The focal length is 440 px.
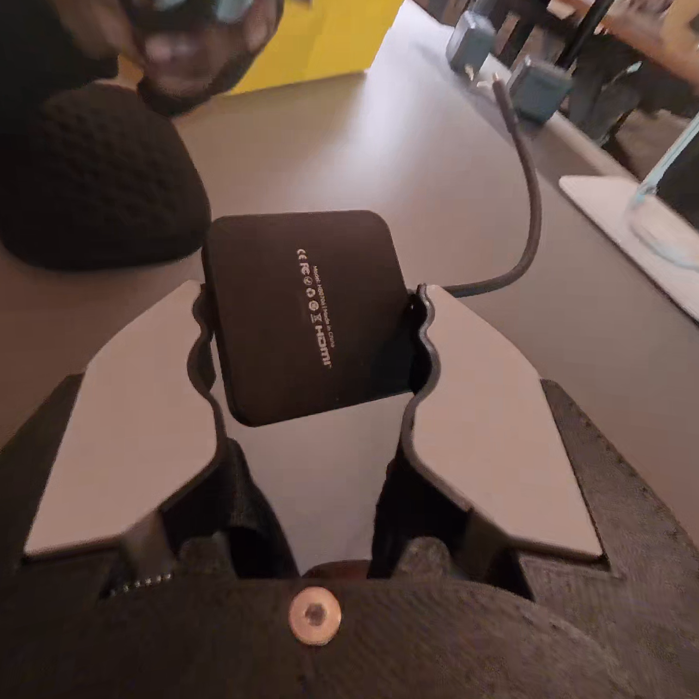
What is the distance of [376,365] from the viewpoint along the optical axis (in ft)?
0.43

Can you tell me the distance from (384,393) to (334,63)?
1.579 feet

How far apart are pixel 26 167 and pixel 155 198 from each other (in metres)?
0.07

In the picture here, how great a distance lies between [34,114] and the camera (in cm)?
26.7

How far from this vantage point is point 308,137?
15.81 inches

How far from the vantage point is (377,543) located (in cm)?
21.4

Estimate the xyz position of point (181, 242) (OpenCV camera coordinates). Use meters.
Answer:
(-0.106, -0.068, 0.261)

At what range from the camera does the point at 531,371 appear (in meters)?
0.10

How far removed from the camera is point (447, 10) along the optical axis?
2609mm

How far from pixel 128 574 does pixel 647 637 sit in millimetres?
67

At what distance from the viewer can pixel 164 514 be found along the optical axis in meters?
0.07

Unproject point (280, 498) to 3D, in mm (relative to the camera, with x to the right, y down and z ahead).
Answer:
(-33, 68, 209)

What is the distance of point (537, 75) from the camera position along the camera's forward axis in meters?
0.59

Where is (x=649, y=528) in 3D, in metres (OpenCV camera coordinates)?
(0.043, 0.025, 0.070)

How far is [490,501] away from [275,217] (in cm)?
9.6

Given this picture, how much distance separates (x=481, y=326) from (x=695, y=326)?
1.439 feet

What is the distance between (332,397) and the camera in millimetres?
124
